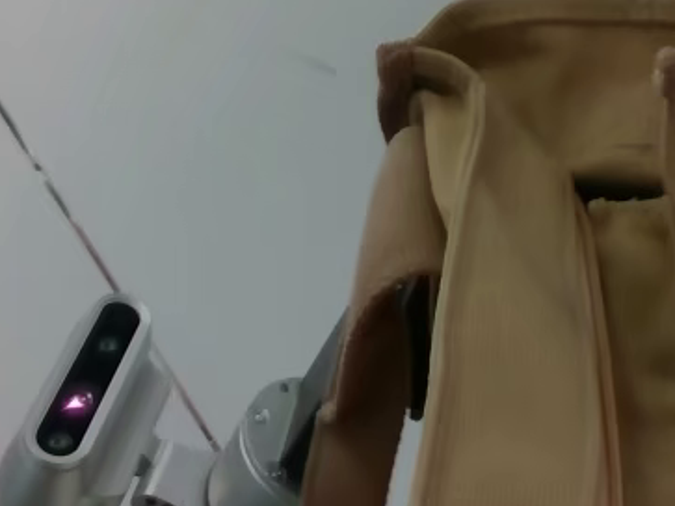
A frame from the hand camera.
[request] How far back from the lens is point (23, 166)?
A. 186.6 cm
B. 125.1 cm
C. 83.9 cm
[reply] C.
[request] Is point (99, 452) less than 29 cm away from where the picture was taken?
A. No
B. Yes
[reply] A.
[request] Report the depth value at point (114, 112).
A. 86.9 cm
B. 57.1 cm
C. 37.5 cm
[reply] A.
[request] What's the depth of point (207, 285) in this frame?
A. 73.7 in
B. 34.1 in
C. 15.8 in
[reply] B.
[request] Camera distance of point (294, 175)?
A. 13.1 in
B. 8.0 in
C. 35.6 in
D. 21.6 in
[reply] C.
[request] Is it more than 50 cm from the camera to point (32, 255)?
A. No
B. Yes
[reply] B.
